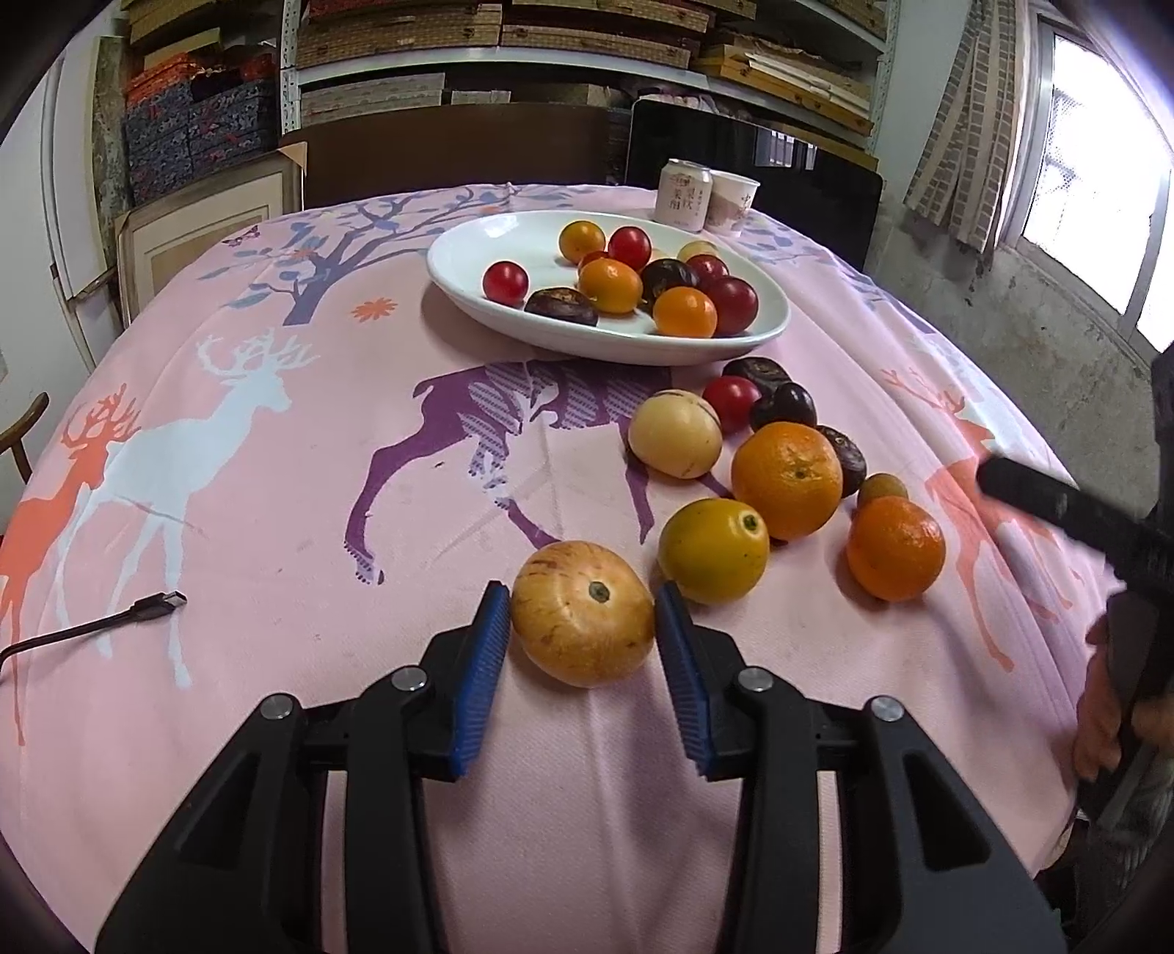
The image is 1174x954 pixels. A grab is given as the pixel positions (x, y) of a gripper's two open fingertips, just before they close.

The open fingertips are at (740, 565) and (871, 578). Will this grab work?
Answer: No

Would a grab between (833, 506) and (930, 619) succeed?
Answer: Yes

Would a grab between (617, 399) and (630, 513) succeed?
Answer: No

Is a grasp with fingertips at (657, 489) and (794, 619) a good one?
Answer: No

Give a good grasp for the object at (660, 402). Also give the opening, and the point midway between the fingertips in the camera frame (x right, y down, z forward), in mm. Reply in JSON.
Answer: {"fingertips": [[603, 429], [734, 476]], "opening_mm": 63, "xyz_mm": [39, -14, 197]}

